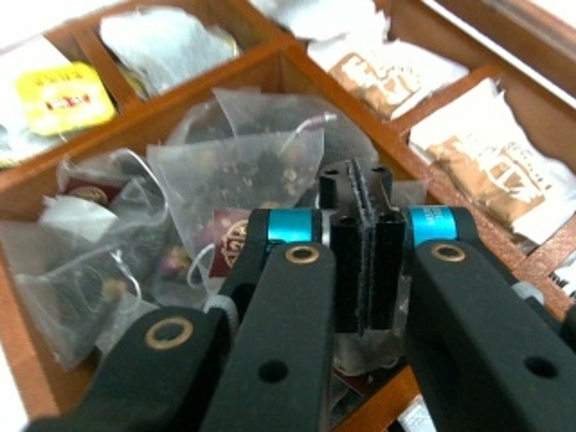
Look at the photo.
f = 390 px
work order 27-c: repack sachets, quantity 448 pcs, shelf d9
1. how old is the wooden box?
can't tell from the photo
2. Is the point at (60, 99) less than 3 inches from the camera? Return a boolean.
false
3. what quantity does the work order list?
448 pcs
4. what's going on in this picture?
a black gripper is reaching over a wooden box with compartments full of what look like tea bags and small packets.
